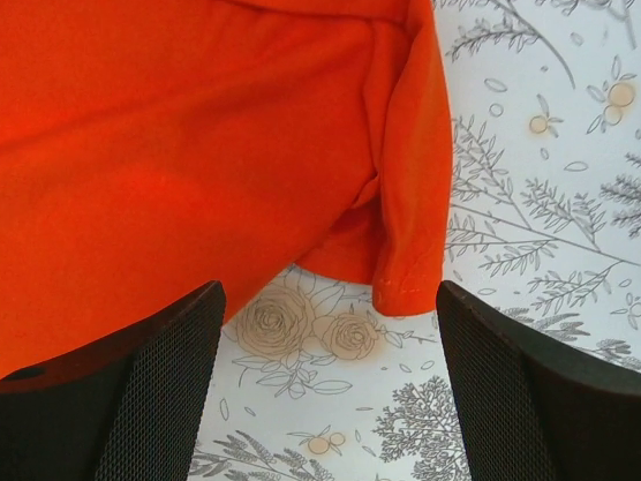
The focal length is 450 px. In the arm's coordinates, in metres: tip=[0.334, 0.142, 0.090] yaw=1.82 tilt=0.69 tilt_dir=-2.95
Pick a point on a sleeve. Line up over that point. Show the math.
Sleeve: pixel (408, 181)
Going straight down, the gripper lands at: (324, 252)
Error right in the picture ~ 0.035 m
Error up in the picture ~ 0.032 m
Picture right, in the arm's axes = (cos(yaw), sin(yaw)) = (cos(1.82), sin(1.82)) = (-0.247, 0.969)
Picture up, in the arm's axes = (-sin(yaw), cos(yaw)) = (-0.969, -0.247)
Move = error right * picture right + error up * picture up = 0.035 * (-0.247, 0.969) + 0.032 * (-0.969, -0.247) = (-0.040, 0.026) m
Target = tip + move = (0.334, 0.142) + (-0.040, 0.026) = (0.294, 0.168) m
Length of the move = sqrt((-0.040)**2 + 0.026**2) = 0.048 m
Lined up before the move (within 0.02 m)? 0.048 >= 0.02, so no
